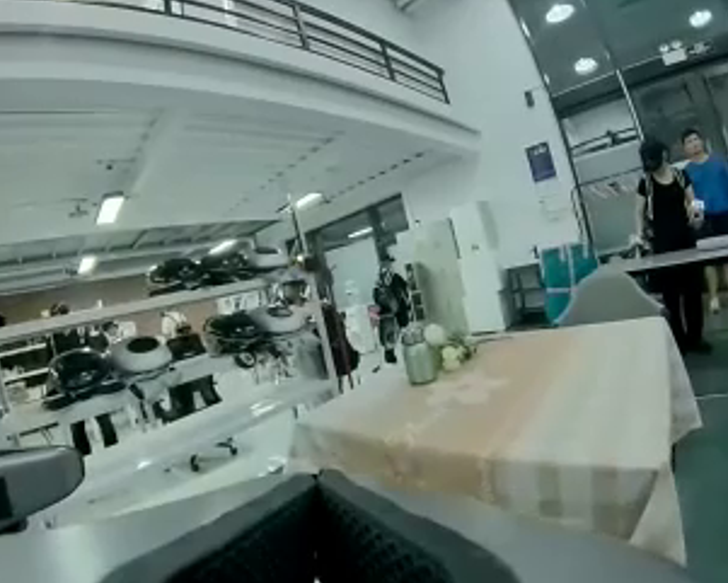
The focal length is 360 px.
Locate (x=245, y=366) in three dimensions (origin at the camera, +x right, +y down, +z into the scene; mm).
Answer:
(-673, 433, 1990)

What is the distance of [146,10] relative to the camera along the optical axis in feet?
6.16

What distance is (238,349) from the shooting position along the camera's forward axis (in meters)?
2.08

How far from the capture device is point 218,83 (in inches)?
80.96

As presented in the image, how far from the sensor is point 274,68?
2399 mm

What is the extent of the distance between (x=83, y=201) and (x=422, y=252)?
13.930 feet

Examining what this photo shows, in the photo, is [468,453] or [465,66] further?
[465,66]

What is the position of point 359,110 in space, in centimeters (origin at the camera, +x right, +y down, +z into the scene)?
(-1.9, -162.0, 306.9)

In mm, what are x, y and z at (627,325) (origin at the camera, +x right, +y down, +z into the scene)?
(719, 91, 898)

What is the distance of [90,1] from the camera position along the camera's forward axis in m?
1.61

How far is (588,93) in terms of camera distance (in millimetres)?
3983

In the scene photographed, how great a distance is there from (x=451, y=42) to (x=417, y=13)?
0.88m

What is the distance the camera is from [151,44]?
5.622 ft

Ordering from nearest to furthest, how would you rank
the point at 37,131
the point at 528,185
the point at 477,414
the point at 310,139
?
the point at 477,414 < the point at 37,131 < the point at 310,139 < the point at 528,185

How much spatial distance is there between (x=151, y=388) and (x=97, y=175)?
8.707ft

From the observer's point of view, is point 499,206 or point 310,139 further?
point 499,206

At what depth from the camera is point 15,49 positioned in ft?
3.77

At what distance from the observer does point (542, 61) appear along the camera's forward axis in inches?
167.70

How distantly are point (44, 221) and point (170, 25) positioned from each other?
8.879 feet

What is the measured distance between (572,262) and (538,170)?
4.912 feet

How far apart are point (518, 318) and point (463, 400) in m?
4.43

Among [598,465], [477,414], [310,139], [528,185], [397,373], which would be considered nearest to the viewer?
[598,465]

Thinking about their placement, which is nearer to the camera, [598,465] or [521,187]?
[598,465]
